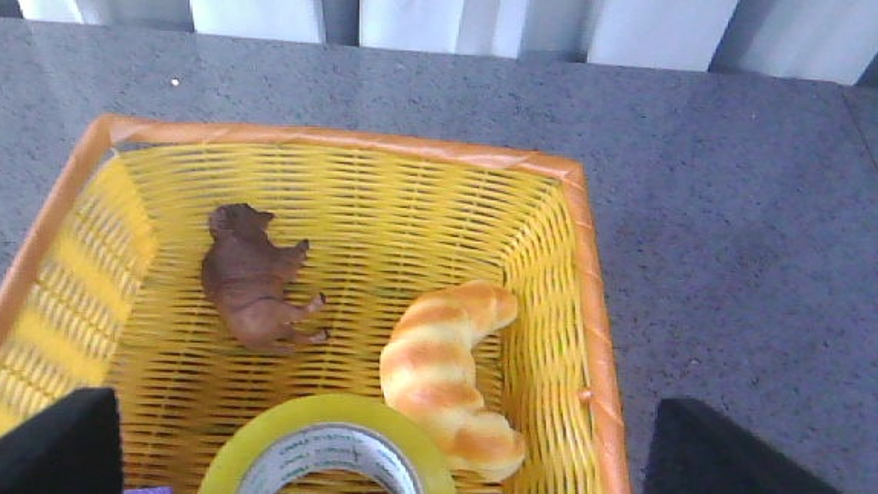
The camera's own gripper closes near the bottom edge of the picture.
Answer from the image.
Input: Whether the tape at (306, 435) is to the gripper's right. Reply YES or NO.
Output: NO
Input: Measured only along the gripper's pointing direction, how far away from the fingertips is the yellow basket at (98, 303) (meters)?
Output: approx. 0.271 m
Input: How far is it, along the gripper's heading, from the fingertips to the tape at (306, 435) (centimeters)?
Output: approx. 19.9 cm
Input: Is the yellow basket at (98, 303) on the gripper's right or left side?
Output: left
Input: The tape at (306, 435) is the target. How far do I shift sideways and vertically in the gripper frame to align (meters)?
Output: 0.042 m left, 0.125 m down
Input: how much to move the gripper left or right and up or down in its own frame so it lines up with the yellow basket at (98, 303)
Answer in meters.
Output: 0.159 m left, 0.090 m down
